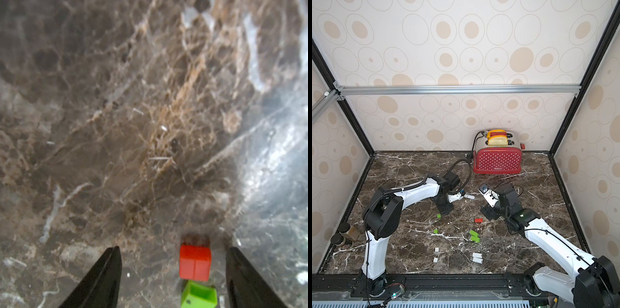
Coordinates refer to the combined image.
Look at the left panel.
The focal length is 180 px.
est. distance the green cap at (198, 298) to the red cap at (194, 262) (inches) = 1
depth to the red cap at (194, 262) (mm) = 92
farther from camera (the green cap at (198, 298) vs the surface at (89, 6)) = green cap at (198, 298)
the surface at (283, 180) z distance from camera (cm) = 7
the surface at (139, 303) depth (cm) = 13
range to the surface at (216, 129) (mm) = 73
